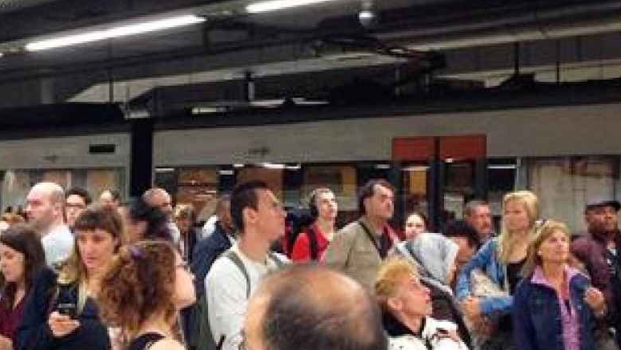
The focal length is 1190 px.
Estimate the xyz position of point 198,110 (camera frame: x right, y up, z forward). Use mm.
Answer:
(-1348, 785, 14373)

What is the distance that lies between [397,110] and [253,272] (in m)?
7.03

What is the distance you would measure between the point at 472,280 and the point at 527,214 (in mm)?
499

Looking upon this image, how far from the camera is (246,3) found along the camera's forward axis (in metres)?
7.97

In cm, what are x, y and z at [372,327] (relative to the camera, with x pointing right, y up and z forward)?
(9, -22, 177)

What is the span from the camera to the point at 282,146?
1244 cm

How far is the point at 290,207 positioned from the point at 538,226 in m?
5.57

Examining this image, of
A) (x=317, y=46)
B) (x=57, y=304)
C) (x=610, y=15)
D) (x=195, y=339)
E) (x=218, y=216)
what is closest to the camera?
(x=57, y=304)

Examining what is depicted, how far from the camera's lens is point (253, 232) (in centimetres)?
454

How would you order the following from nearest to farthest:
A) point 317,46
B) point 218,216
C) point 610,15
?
point 218,216 < point 610,15 < point 317,46

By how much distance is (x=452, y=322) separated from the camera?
439cm

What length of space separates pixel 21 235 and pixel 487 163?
21.9ft

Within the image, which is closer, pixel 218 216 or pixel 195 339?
pixel 195 339

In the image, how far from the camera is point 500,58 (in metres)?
15.8

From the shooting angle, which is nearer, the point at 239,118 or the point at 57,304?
the point at 57,304

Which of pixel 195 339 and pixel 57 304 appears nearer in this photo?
pixel 57 304

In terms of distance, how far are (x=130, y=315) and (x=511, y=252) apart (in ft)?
11.9

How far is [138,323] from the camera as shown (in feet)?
11.0

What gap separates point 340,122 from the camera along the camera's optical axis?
11828 millimetres

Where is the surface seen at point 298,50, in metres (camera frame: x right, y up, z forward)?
(-0.15, 1.57, 15.15)

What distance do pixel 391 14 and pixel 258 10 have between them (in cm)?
448

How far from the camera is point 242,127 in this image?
12.8 m

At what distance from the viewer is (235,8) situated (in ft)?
27.2
